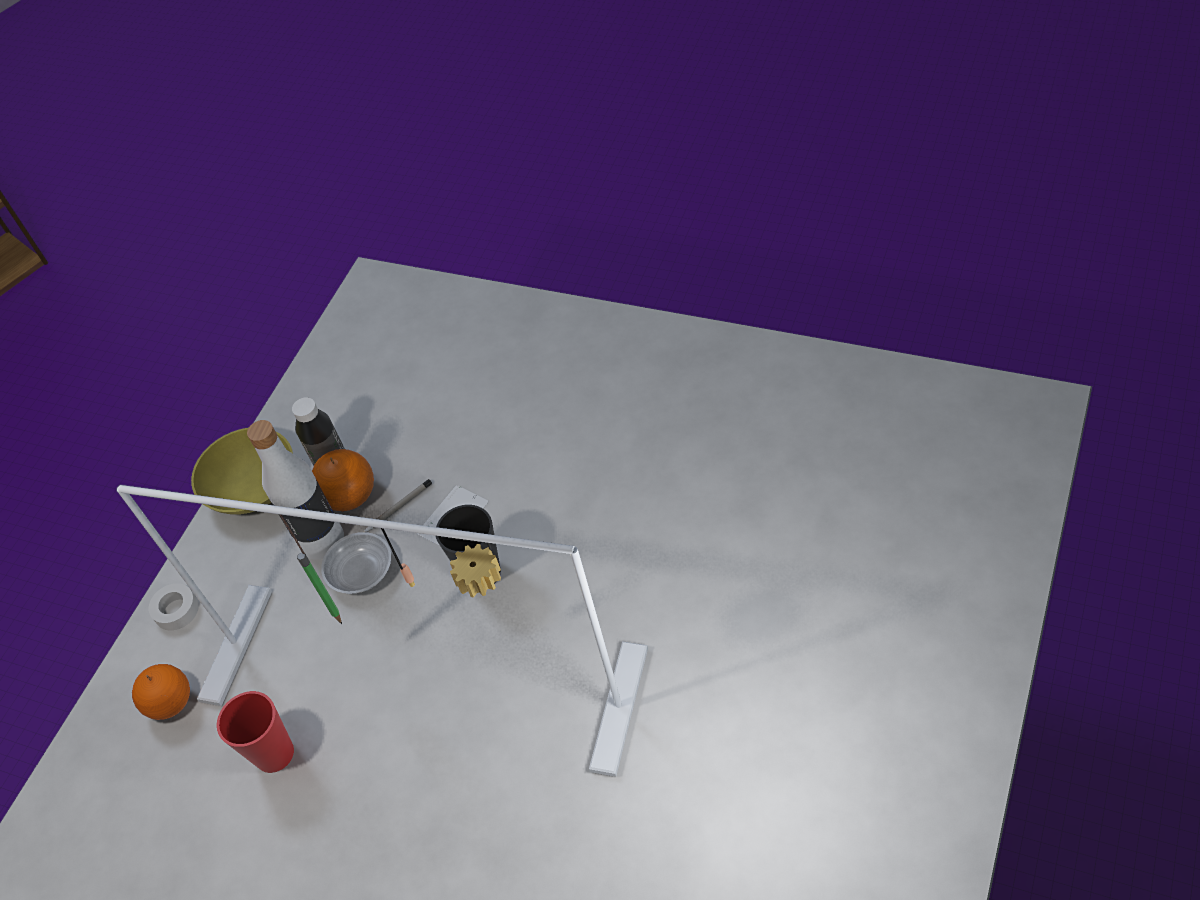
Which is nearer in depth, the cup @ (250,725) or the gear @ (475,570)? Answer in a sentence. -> In this photo, of the cup @ (250,725) and the gear @ (475,570), the one closer to the camera is the gear.
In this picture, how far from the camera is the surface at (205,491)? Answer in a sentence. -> Looking through the camera, the surface at (205,491) is about 1.75 meters away.
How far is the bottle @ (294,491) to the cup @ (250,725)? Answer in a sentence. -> Between the bottle @ (294,491) and the cup @ (250,725), the distance is 0.27 meters.
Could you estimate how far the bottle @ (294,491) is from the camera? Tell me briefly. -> The depth of the bottle @ (294,491) is 1.58 meters.
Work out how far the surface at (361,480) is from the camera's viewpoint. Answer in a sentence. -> The z-distance from the camera to the surface at (361,480) is 1.68 meters.
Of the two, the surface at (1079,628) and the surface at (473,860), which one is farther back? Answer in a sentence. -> In this photo, of the surface at (1079,628) and the surface at (473,860), the more distant one is the surface at (1079,628).
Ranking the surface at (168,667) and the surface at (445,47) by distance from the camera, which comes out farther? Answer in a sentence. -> In this photo, of the surface at (168,667) and the surface at (445,47), the more distant one is the surface at (445,47).
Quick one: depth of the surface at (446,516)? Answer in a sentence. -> The distance between the lens and the surface at (446,516) is 1.58 meters.
